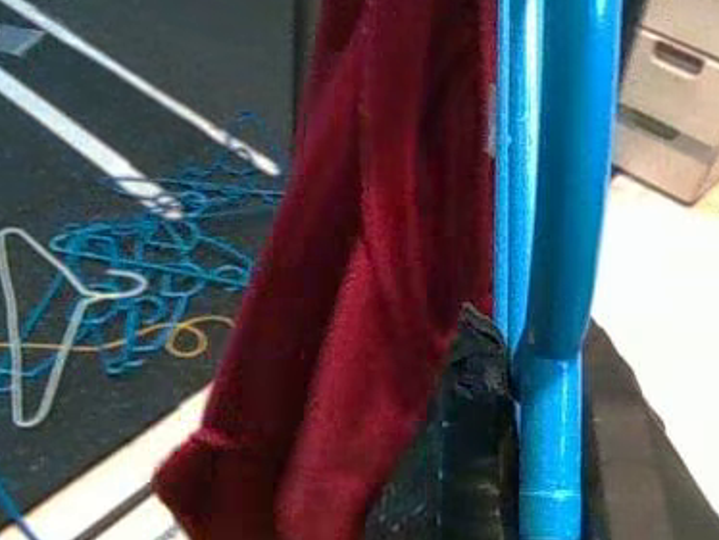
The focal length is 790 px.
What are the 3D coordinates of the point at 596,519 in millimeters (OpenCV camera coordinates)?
(20, 21, 65)

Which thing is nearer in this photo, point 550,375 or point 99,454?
point 550,375

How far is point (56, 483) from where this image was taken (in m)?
0.918

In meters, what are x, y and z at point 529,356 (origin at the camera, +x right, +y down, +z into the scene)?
(0.015, 0.008, 0.068)

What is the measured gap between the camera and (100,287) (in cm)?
113.8

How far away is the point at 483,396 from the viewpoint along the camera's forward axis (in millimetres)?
75

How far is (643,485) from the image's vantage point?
6.8 centimetres

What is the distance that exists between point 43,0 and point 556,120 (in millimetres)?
1930

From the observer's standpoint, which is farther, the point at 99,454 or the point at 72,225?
the point at 72,225

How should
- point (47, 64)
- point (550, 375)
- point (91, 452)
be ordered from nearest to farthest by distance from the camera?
point (550, 375)
point (91, 452)
point (47, 64)

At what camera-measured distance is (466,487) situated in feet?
0.228

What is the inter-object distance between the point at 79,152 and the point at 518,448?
1.402 metres

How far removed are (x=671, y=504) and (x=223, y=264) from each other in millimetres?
1156

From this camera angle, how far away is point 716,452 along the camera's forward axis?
1.051 meters

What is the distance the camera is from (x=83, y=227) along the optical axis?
1.227 metres

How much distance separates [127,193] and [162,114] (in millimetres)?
245

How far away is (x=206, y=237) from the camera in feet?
4.066

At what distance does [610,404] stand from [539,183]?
2.6 cm

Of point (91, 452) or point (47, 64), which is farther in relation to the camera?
point (47, 64)

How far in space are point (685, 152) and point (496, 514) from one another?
5.213ft

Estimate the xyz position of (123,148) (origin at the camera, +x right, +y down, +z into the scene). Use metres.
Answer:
(-0.405, -0.210, 1.392)

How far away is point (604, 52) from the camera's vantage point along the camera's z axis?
0.056 m

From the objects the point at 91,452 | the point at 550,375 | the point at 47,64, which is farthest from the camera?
the point at 47,64
